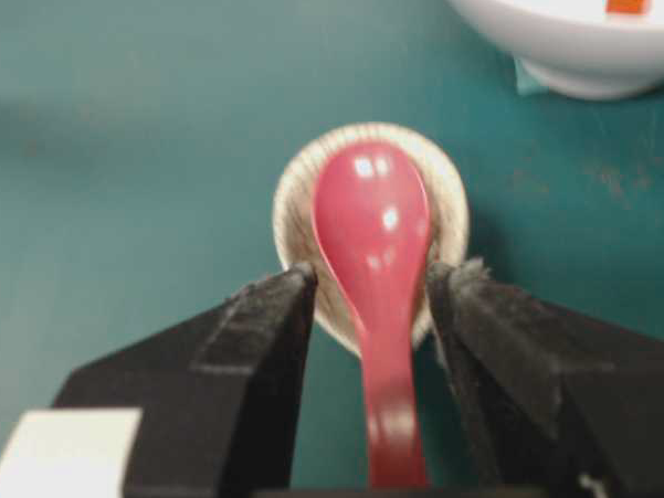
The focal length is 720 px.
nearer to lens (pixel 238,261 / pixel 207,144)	pixel 238,261
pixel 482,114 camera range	0.287 metres
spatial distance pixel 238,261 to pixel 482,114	0.114 metres
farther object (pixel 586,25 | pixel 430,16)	pixel 430,16
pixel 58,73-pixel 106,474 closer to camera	pixel 106,474
